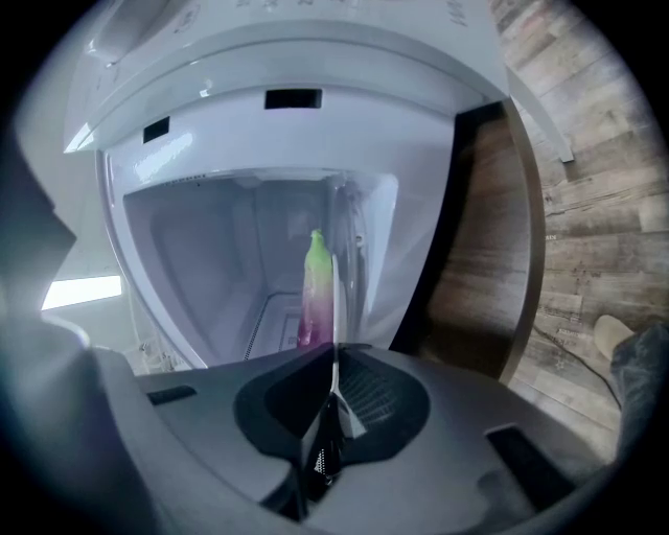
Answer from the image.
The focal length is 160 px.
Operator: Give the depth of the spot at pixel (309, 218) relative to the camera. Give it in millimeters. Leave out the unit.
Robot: 328
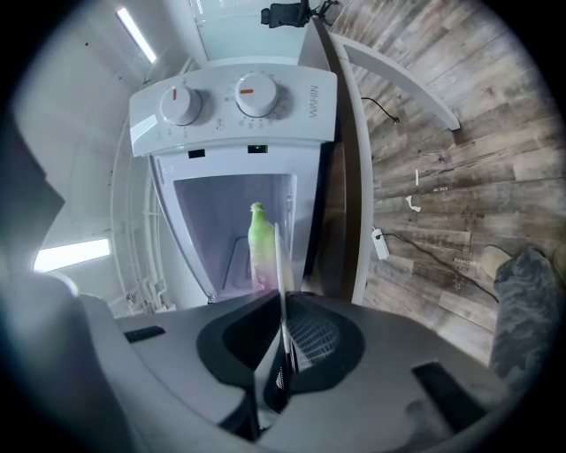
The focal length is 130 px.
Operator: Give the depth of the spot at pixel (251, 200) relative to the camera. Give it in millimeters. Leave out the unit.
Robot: 447
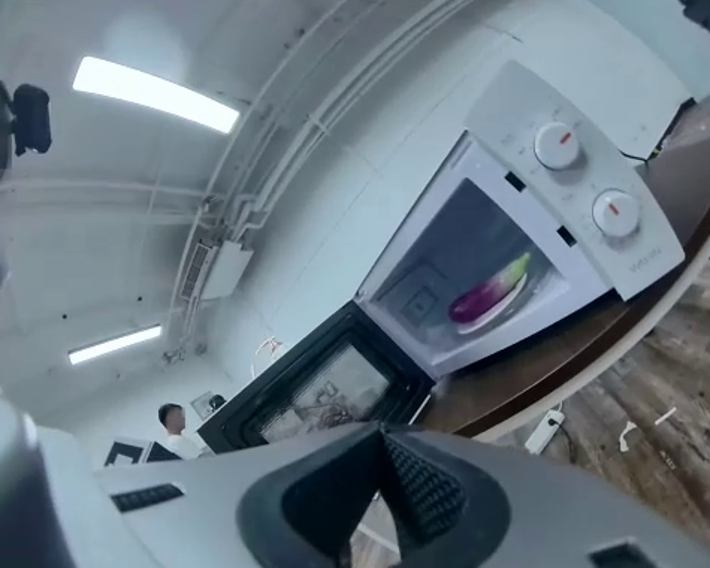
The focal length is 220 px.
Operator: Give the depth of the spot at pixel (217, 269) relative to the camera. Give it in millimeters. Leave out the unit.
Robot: 2832
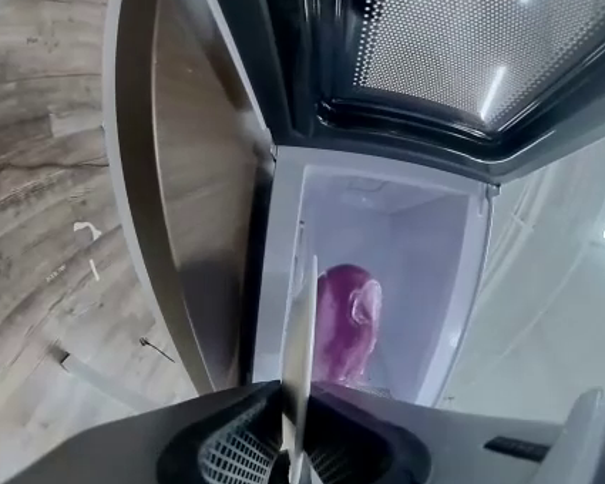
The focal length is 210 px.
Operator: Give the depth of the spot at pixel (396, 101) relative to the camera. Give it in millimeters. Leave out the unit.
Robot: 142
